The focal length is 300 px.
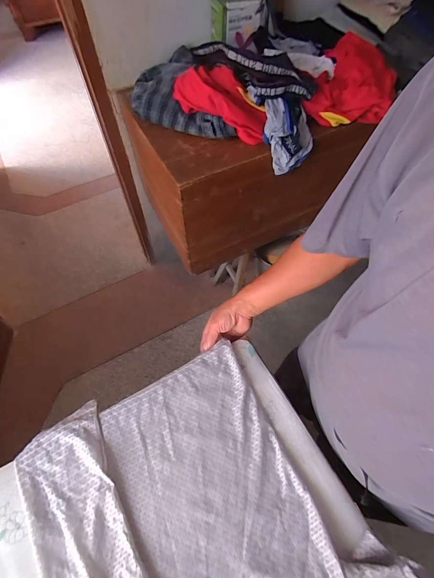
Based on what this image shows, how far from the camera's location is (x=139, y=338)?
1.536m

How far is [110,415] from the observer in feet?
1.790

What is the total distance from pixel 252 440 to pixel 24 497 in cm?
38.3

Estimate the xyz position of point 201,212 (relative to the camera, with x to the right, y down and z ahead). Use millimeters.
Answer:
(-45, -218, 841)

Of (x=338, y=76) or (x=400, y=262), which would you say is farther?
(x=338, y=76)

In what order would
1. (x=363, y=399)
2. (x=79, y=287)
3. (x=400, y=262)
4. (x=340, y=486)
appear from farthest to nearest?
(x=79, y=287), (x=340, y=486), (x=363, y=399), (x=400, y=262)

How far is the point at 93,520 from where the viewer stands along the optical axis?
462 millimetres

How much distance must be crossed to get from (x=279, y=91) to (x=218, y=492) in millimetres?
909

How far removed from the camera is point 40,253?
183.0 cm

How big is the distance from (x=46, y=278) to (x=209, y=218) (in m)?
1.314

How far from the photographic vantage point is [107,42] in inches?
34.52

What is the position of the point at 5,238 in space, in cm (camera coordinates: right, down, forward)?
(-135.3, -32.1, 190.0)

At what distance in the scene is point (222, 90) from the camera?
751 mm

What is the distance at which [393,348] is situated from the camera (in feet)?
0.932

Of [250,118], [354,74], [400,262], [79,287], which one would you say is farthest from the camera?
[79,287]

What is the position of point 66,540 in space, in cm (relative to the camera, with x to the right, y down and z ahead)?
(-23.3, 38.8, 45.5)

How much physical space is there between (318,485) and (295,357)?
31.9 cm

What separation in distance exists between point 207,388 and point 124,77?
99.6cm

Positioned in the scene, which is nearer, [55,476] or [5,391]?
[55,476]

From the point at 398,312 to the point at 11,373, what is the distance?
168.5 cm

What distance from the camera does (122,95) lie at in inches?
36.74

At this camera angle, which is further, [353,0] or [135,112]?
[353,0]

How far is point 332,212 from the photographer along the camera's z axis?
0.381 meters
